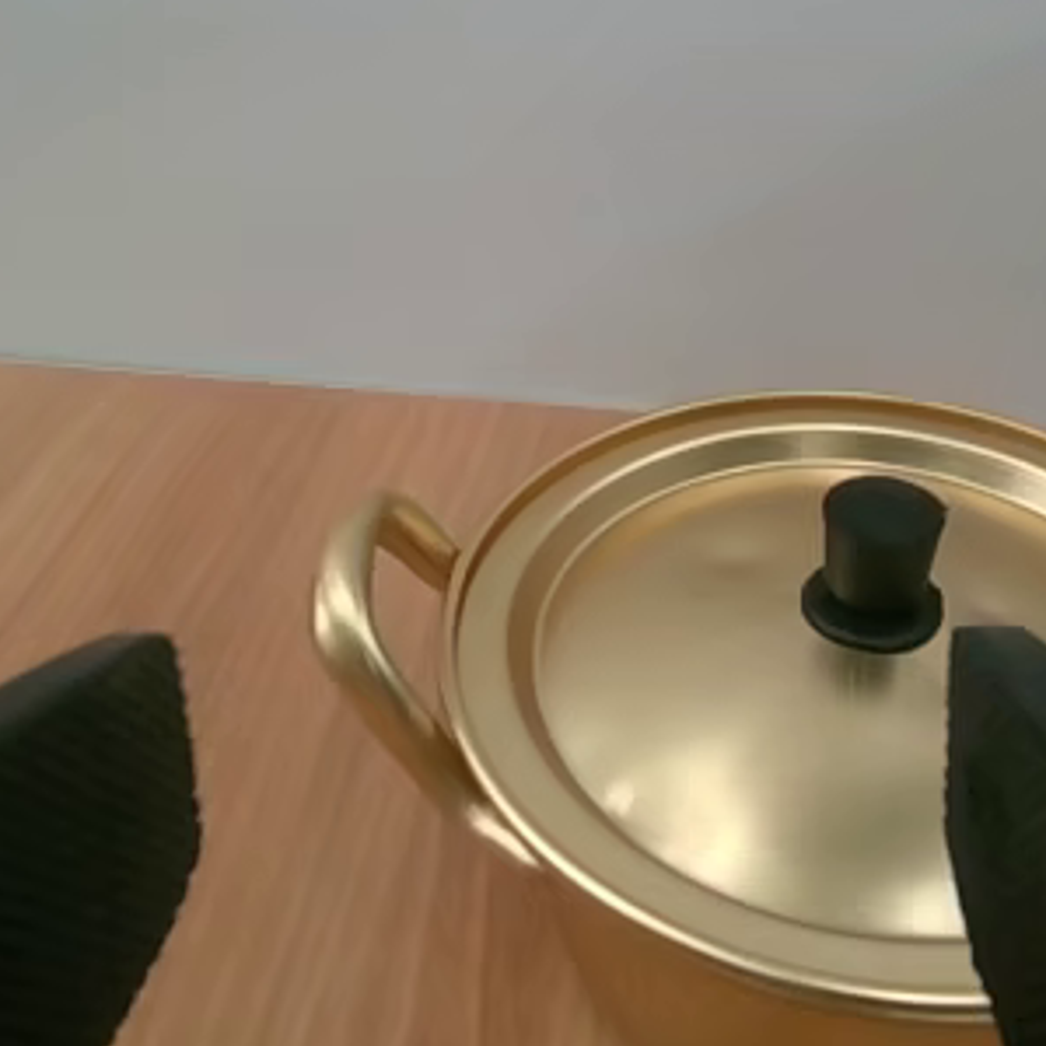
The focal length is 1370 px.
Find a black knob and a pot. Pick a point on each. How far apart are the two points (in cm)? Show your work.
Black knob: pixel (872, 599), depth ≈ 24.7 cm
Pot: pixel (694, 669), depth ≈ 24.5 cm
Difference in the image plane ≈ 3.4 cm
Depth difference = 24.7 − 24.5 = 0.2 cm
Straight-line distance = √(difference in the image plane² + depth difference²) = √(3.4² + 0.2²) = 3.4 cm
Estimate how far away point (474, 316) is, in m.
0.44
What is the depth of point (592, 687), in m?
0.24
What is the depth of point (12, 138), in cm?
41.4
